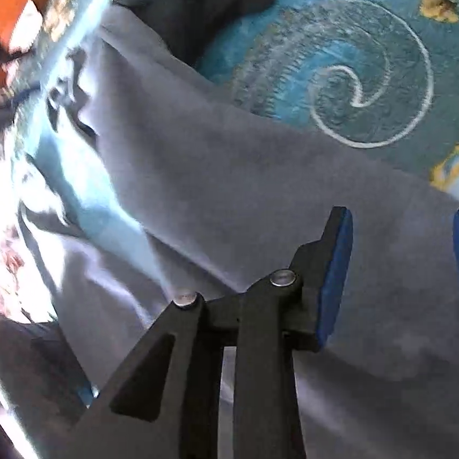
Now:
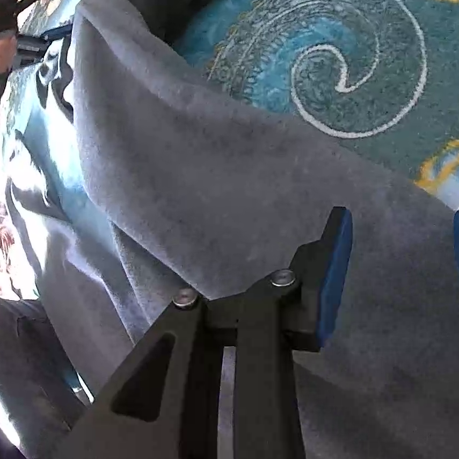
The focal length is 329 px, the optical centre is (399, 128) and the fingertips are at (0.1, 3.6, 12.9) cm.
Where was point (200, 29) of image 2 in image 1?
[218, 53]
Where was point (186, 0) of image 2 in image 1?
[203, 26]
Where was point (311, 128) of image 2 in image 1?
[332, 140]
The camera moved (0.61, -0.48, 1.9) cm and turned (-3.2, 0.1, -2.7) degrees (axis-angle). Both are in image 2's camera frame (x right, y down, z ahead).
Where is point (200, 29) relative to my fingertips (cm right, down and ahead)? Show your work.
Match in image 1: (218, 53)
Lens distortion: too large to triangulate
Depth by eye ~ 19.3 cm
Right of the camera ~ -14.1 cm
Down from the camera ~ -7.0 cm
From the fingertips = (right, down, depth) - fingertips = (-14.1, -7.0, 19.3) - (0.1, 3.6, 12.9) = (-14.2, -10.6, 6.4) cm
Between the fingers? no
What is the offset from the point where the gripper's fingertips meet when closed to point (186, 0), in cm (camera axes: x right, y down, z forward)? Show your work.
Match in image 1: (203, 26)
Lens distortion: too large to triangulate
Depth by eye ~ 19.3 cm
Right of the camera ~ -16.0 cm
Down from the camera ~ -9.5 cm
From the fingertips = (right, down, depth) - fingertips = (-16.0, -9.5, 19.3) - (0.1, 3.6, 12.9) = (-16.1, -13.1, 6.4) cm
Between the fingers? no
